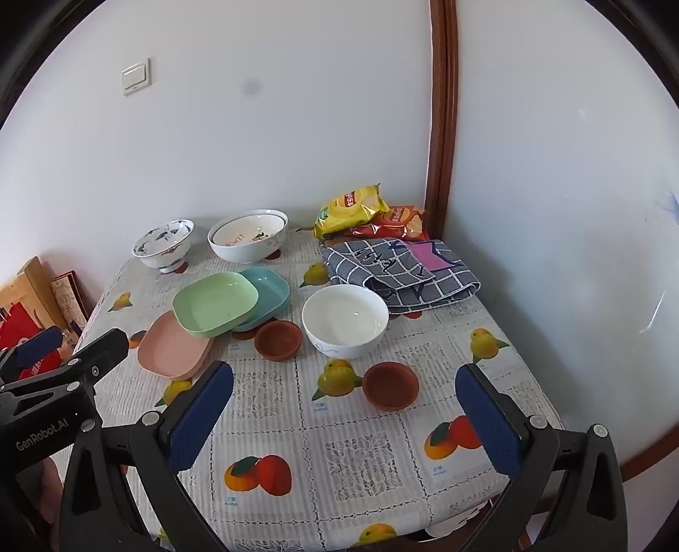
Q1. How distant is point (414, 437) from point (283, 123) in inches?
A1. 27.6

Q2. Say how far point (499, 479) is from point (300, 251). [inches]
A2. 23.1

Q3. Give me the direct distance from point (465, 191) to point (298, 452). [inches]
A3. 27.3

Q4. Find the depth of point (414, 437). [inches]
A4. 11.0

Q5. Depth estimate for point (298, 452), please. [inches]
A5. 10.5

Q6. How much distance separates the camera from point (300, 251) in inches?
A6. 23.9

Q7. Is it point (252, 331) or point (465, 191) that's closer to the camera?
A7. point (252, 331)

